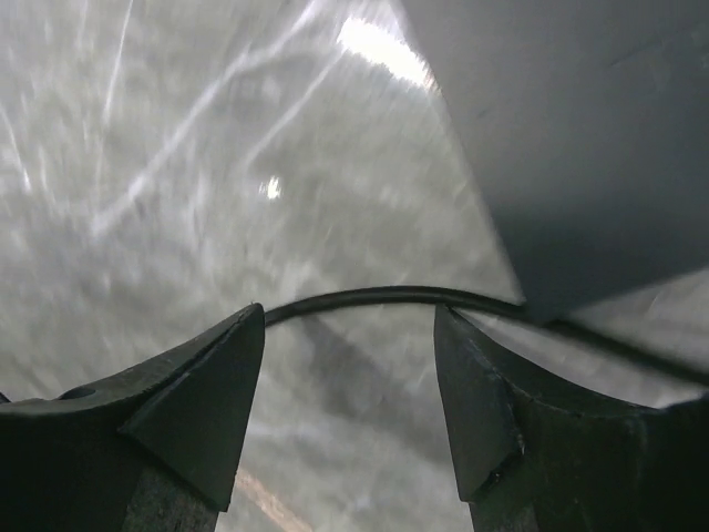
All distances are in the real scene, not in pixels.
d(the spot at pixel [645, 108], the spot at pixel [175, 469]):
14.9 cm
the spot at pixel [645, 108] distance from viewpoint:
12.3 cm
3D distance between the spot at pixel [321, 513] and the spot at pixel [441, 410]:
7.2 cm
